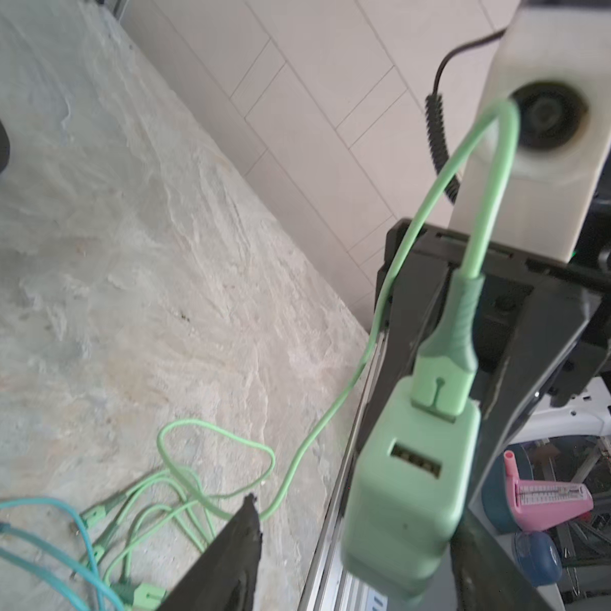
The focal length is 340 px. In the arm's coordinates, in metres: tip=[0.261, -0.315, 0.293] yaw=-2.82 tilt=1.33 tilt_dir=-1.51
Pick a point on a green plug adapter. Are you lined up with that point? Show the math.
Green plug adapter: pixel (407, 497)
Spot straight below the gripper: (354, 513)
Error right in the picture: about -0.002 m
Error up in the picture: about 0.000 m
Picture right, in the arm's axes = (cos(yaw), sin(yaw)) = (cos(-2.82), sin(-2.82)) = (-0.949, -0.316)
Picture up, in the arm's axes = (-sin(yaw), cos(yaw)) = (0.316, -0.949)
Move = error right * picture right + error up * picture up = -0.002 * (-0.949, -0.316) + 0.000 * (0.316, -0.949) = (0.002, 0.001) m
Target = tip + move = (0.261, -0.315) + (0.002, 0.001) = (0.263, -0.314) m
Distance to move = sqrt(0.002^2 + 0.001^2) = 0.002 m
Lined up (within 0.02 m)? 0.002 < 0.02, so yes
